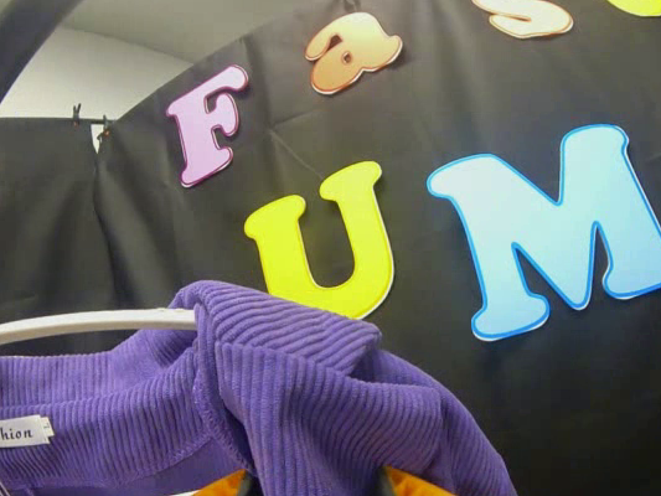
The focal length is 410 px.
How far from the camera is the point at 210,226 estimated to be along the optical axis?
0.89 meters

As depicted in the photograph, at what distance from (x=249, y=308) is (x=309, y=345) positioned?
0.084 ft

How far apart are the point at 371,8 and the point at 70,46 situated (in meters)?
1.66

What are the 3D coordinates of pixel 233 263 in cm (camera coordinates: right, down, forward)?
(-21.2, 3.6, 85.5)

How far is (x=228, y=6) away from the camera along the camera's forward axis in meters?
1.81

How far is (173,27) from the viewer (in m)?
1.83

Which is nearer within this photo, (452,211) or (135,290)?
(452,211)

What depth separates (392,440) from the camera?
0.13 m

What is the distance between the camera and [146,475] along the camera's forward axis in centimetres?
13.9

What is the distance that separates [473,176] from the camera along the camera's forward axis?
0.63m

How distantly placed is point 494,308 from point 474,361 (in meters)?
0.11

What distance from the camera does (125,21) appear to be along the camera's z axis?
1.63 meters

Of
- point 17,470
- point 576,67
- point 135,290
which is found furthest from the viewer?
point 135,290

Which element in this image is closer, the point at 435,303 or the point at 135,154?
the point at 435,303

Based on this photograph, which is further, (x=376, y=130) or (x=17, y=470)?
(x=376, y=130)

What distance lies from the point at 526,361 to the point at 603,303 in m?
0.17

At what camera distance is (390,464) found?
128 mm

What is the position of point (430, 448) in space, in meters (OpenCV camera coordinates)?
(0.040, 0.086, 0.132)

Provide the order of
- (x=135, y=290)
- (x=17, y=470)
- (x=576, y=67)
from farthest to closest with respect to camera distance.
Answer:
1. (x=135, y=290)
2. (x=576, y=67)
3. (x=17, y=470)

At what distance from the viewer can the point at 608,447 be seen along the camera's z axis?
0.48m

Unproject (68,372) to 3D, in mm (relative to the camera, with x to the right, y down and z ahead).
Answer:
(-126, 65, 152)

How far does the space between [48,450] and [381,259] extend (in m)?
0.62

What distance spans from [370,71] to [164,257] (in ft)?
2.30
